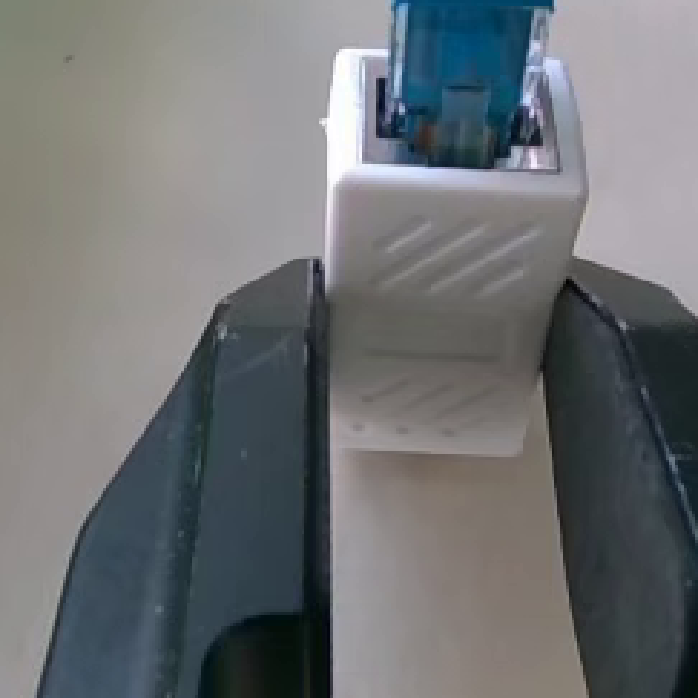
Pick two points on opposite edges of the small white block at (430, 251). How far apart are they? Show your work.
Actual span ≈ 1.9 cm
Endpoints: (325, 247), (569, 258)
Apparent span = √((569 - 325)² + (258 - 247)²) = 244 px
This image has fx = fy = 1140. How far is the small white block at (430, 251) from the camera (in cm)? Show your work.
Depth = focal length × actual span / apparent span = 1140 × 1.9 / 244 = 8.9 cm
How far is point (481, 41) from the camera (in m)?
0.081
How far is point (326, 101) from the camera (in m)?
0.134
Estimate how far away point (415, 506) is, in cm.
10.9
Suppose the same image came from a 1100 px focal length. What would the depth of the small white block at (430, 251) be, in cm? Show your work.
Depth = focal length × actual span / apparent span = 1100 × 1.9 / 244 = 8.6 cm
